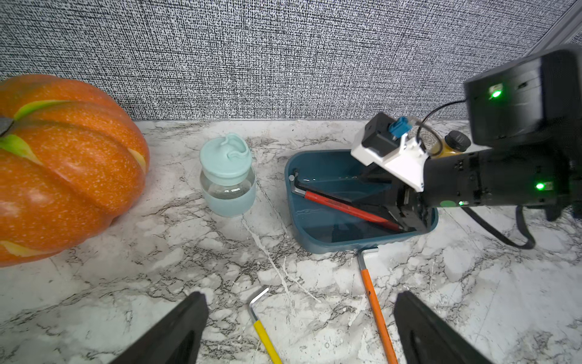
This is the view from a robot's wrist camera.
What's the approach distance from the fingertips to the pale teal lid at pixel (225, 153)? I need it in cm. The pale teal lid at pixel (225, 153) is 18.8cm ahead.
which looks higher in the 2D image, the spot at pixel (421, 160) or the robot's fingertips The spot at pixel (421, 160) is higher in the 2D image.
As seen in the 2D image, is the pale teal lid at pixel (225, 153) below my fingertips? No.
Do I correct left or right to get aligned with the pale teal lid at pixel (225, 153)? Pretty sure it's left.
